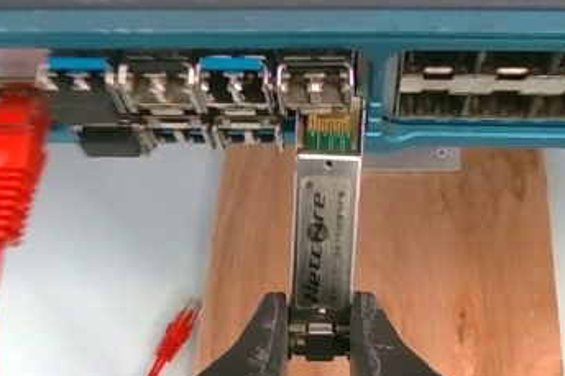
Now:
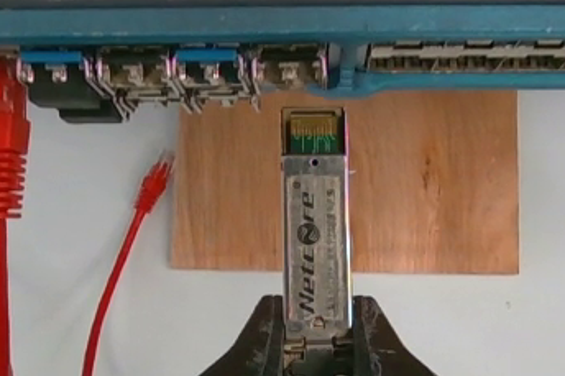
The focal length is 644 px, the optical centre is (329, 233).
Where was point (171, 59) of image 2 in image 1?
[195, 67]
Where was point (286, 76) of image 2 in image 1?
[312, 88]
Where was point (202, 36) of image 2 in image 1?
[228, 37]
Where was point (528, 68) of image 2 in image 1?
[563, 114]
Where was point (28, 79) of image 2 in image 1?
[51, 87]
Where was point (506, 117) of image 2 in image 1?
[543, 270]
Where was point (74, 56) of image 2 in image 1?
[99, 63]
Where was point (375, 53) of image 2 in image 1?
[404, 85]
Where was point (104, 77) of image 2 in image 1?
[126, 87]
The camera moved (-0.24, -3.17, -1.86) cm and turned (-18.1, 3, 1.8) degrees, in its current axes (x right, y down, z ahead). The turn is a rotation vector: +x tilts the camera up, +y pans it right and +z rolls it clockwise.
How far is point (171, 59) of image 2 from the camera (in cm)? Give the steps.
Same point in image 1: (195, 67)
Lens distortion: small
With the camera's turn undone = (195, 67) rotated by (18.1, -3, -1.8) degrees = (127, -177)
Disparity in y = -177 - 59 = -236 px
Pixels from centre = -177 - 233 = -410 px
Depth = (focal length · move down - pixels from centre · move ahead) / disparity = (644 · (-3.17) - (-410) · (-1.86)) / (-236) = (-2041.48 - 762.6) / (-236) = -2804.08 / (-236) = 11.9 cm
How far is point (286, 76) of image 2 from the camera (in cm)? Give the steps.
Same point in image 1: (312, 88)
Lens distortion: small
With the camera's turn undone = (312, 88) rotated by (18.1, -3, -1.8) degrees = (265, -150)
Disparity in y = -150 - 76 = -226 px
Pixels from centre = -150 - 233 = -383 px
Depth = (focal length · move down - pixels from centre · move ahead) / disparity = (644 · (-3.17) - (-383) · (-1.86)) / (-226) = (-2041.48 - 712.38) / (-226) = -2753.86 / (-226) = 12.2 cm
